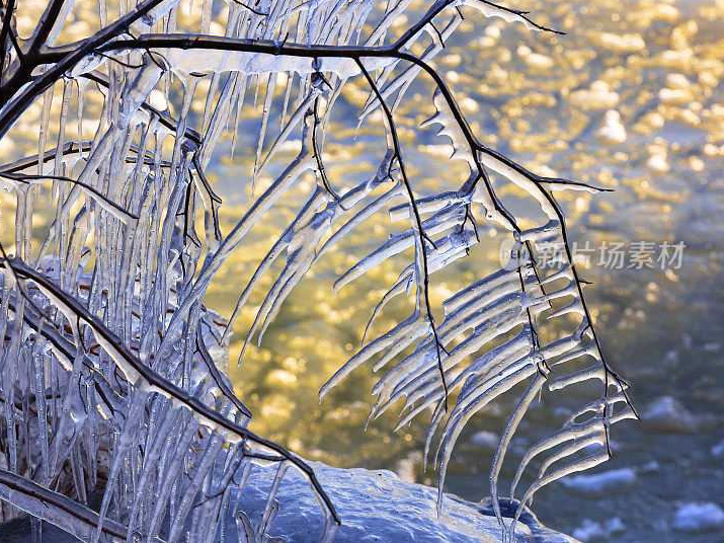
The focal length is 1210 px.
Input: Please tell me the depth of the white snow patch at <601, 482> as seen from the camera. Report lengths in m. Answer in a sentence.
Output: The white snow patch at <601, 482> sits about 2.5 m away.
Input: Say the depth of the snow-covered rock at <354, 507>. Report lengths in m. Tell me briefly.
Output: Around 1.7 m.
